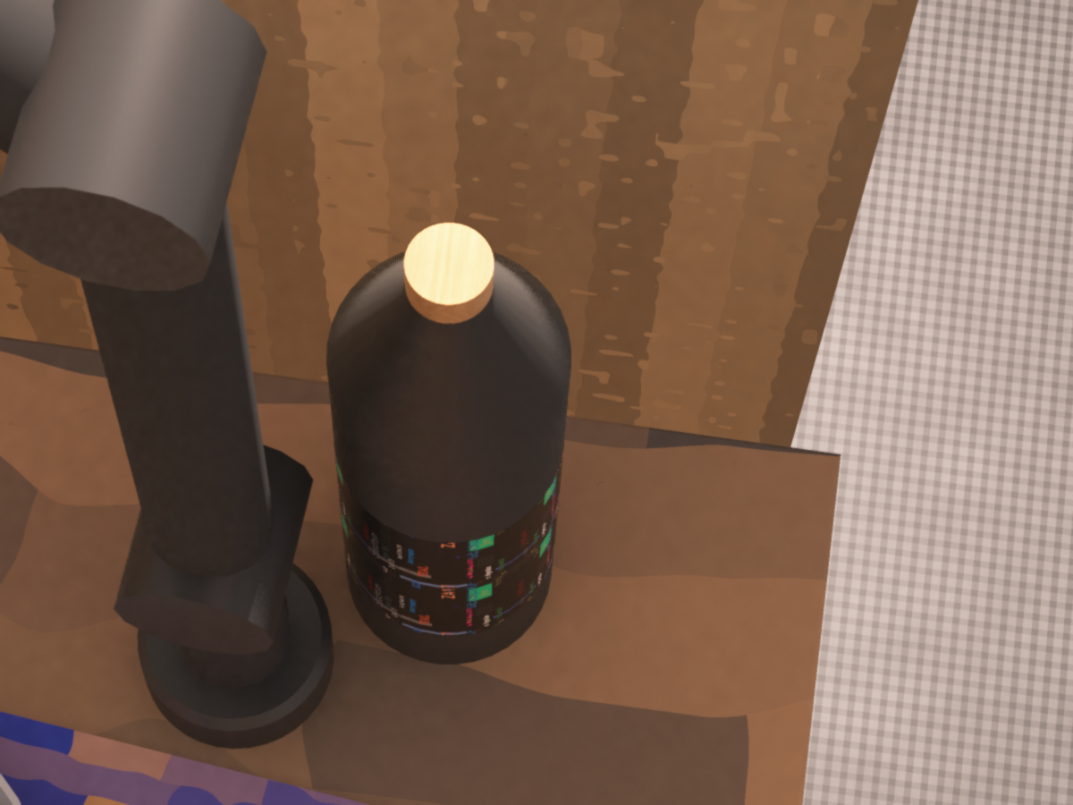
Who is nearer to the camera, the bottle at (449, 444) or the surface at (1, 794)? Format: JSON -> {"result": "bottle at (449, 444)"}
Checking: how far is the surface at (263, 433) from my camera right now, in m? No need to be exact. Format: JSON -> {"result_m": 1.3}
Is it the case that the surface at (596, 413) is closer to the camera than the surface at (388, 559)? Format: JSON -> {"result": false}
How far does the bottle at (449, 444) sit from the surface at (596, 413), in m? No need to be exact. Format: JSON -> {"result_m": 0.8}
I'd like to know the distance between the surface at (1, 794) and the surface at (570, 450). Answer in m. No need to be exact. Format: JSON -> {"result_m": 0.3}
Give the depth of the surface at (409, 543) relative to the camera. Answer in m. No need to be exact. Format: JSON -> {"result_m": 1.2}
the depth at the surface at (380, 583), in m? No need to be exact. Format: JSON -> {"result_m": 1.2}
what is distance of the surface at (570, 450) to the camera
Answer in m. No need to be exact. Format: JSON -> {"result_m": 1.3}
